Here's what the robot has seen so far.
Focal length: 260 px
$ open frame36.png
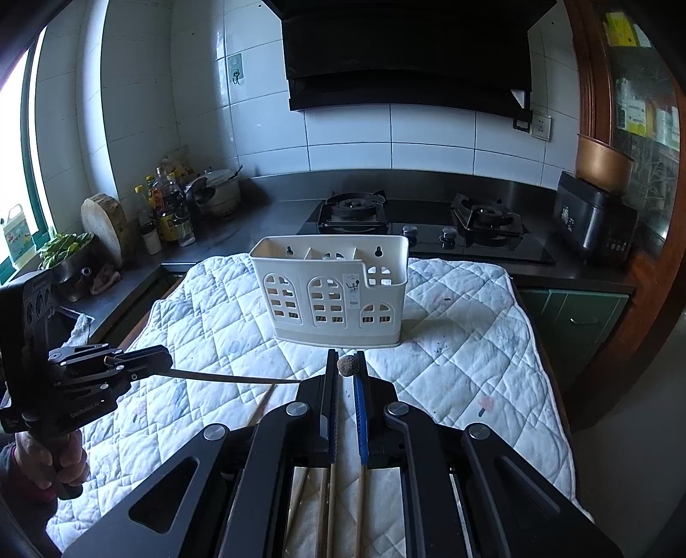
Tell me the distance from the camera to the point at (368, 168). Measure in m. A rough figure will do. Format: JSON {"result_m": 0.95}
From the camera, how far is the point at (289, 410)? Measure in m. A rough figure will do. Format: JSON {"result_m": 0.08}
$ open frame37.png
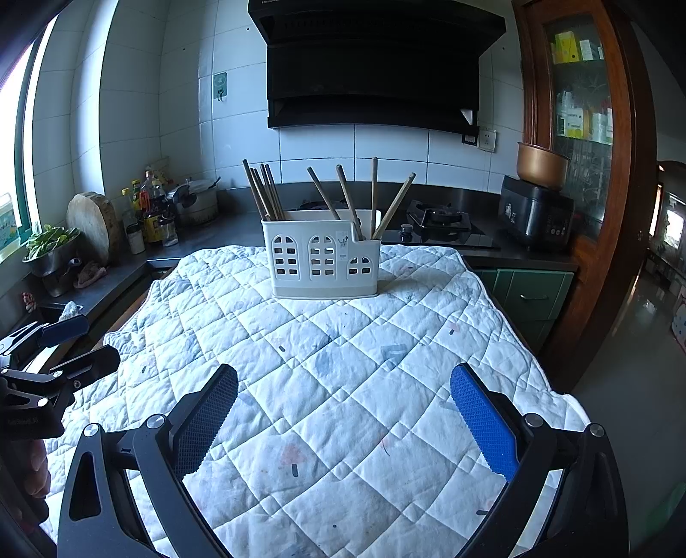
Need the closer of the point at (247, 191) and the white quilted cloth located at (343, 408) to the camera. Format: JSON {"result": "white quilted cloth located at (343, 408)"}
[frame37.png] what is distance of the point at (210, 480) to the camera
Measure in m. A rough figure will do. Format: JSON {"result_m": 0.19}
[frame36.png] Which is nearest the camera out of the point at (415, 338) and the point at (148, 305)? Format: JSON {"result": "point at (415, 338)"}
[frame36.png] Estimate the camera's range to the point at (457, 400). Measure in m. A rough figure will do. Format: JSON {"result_m": 0.28}
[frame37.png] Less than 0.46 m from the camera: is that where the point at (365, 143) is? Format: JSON {"result": false}
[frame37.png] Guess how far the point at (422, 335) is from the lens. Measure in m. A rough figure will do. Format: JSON {"result_m": 0.38}
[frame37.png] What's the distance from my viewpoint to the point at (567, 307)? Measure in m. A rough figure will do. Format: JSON {"result_m": 0.77}
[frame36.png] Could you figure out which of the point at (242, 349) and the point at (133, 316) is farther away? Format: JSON {"result": "point at (133, 316)"}
